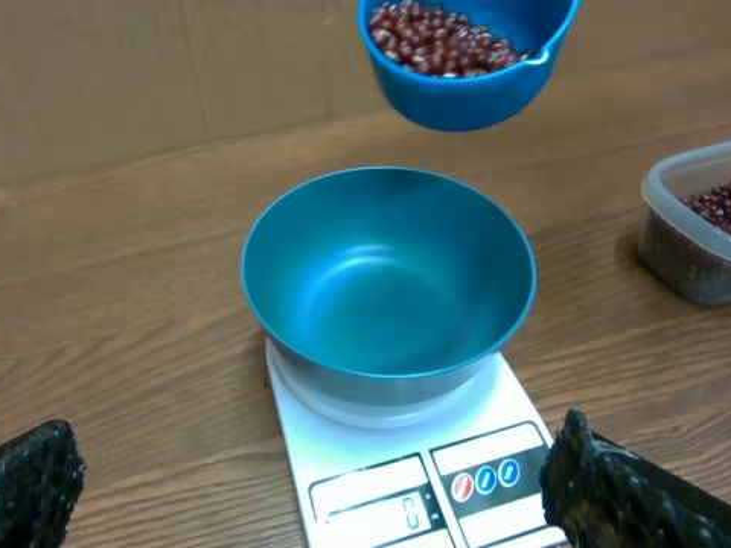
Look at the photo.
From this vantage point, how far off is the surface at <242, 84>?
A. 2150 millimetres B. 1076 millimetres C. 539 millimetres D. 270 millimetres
C
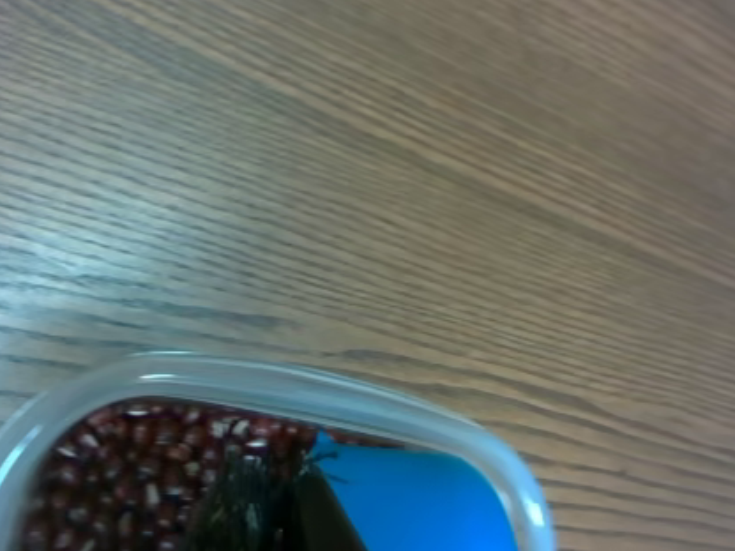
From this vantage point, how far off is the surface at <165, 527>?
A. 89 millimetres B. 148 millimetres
B
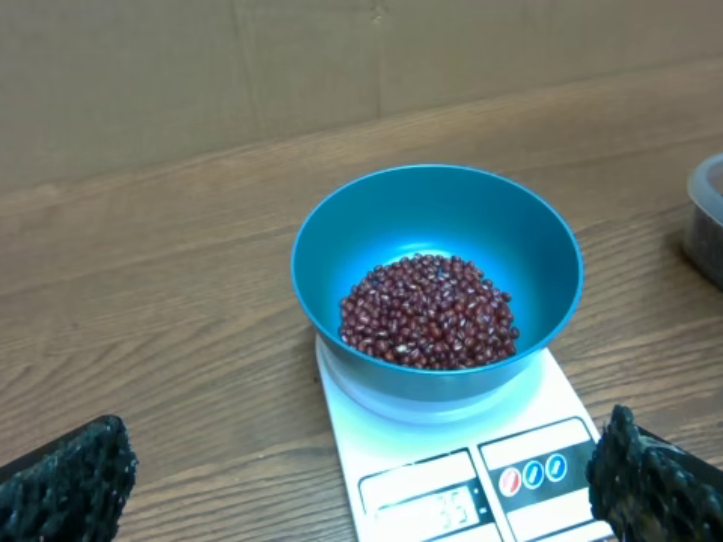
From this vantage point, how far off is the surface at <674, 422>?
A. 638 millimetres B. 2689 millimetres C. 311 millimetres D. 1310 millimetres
C
